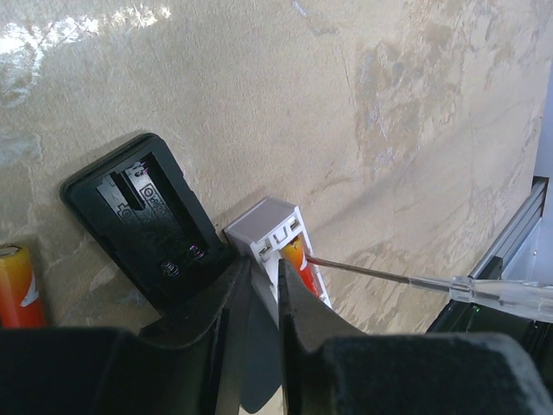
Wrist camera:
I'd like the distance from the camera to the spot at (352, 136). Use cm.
20 centimetres

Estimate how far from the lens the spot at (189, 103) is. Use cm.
13 centimetres

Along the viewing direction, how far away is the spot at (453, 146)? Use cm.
29 centimetres

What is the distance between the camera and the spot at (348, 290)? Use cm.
24 centimetres

